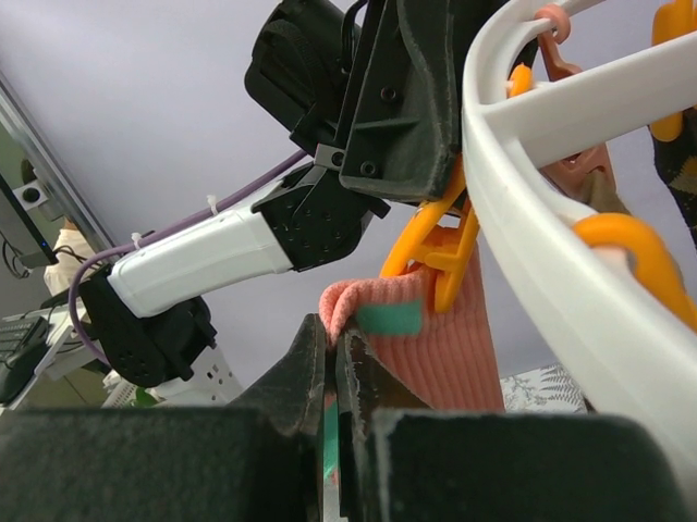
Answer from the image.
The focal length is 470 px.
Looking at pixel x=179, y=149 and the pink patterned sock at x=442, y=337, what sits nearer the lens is the pink patterned sock at x=442, y=337.
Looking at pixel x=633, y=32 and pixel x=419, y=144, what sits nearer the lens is pixel x=419, y=144.
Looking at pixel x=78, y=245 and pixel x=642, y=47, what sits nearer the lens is pixel x=642, y=47.
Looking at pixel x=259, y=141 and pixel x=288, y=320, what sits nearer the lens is pixel x=259, y=141.
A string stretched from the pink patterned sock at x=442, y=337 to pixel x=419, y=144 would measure 2.6 in.
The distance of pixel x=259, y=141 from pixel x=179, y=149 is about 5.1 in.
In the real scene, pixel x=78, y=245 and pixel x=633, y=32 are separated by 33.6 in, point to point.
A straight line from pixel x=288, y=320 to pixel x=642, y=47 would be 25.1 in long.
